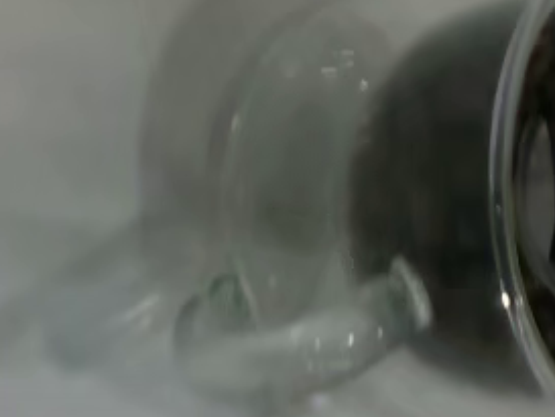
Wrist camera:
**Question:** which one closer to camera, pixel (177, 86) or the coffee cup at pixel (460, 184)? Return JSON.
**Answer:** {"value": "coffee cup at pixel (460, 184)"}

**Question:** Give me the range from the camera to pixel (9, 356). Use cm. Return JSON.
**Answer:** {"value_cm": 22.9}

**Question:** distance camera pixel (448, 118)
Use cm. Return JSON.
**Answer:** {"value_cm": 22.5}

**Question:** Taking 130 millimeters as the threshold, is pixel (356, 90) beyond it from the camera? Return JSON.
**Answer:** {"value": true}

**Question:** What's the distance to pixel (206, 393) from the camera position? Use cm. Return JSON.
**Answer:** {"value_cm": 26.4}

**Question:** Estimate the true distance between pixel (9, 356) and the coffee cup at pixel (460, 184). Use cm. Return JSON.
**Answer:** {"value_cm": 8.8}

